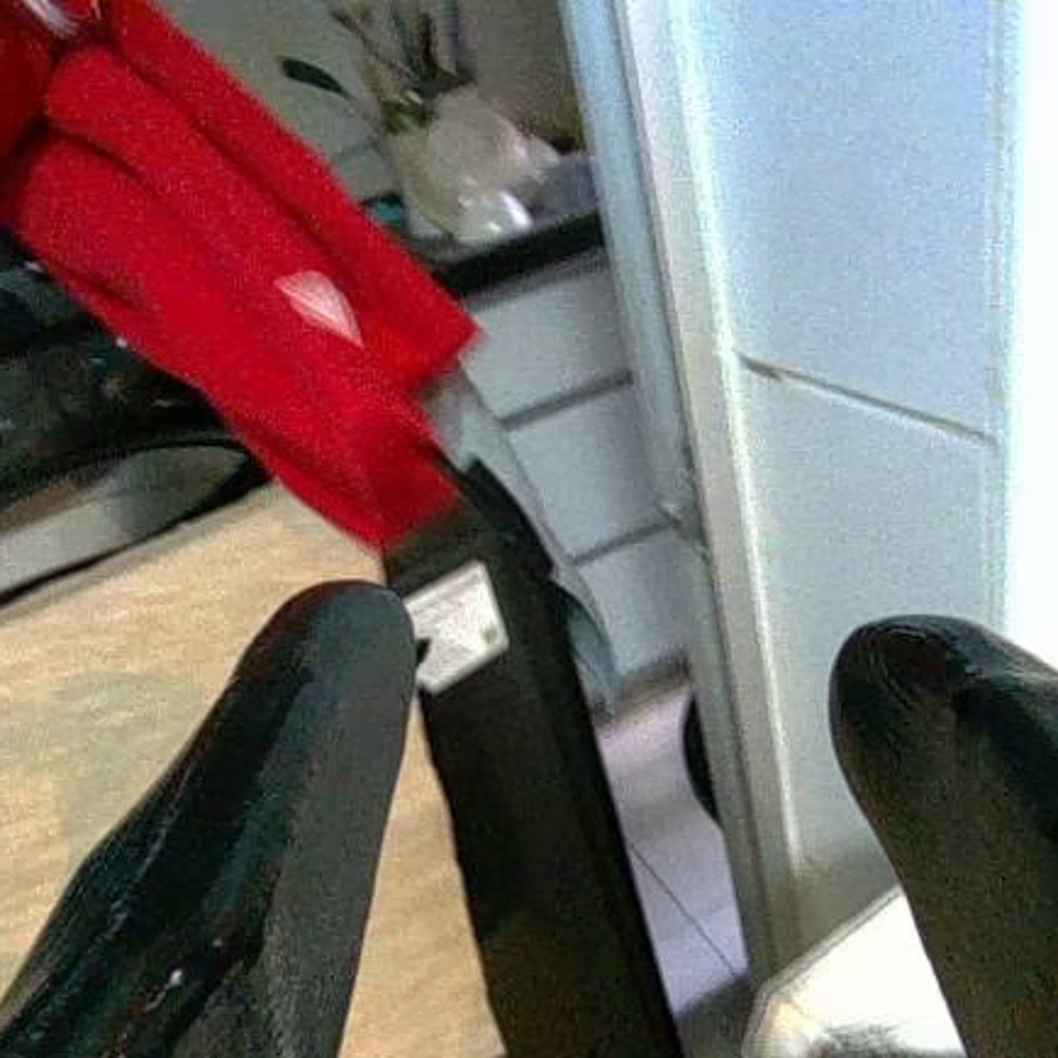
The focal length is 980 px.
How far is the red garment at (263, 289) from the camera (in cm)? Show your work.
Actual size ≈ 18.6 cm
Edges: (47, 86), (436, 452)
Apparent size = √((436 − 47)² + (452 − 86)²) = 534 px
Depth = focal length × actual size / apparent size = 980 × 18.6 / 534 = 34.1 cm
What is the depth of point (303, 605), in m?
0.092
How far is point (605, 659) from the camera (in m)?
0.454
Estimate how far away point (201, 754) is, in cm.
7.0
